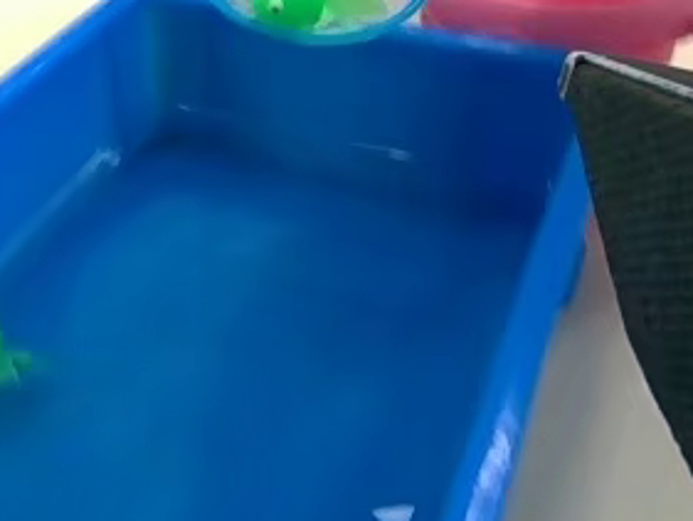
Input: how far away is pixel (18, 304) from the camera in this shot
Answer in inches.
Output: ~13.1 inches
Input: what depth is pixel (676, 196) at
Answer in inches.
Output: ~3.4 inches
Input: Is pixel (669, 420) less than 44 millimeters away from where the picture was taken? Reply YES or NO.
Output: NO
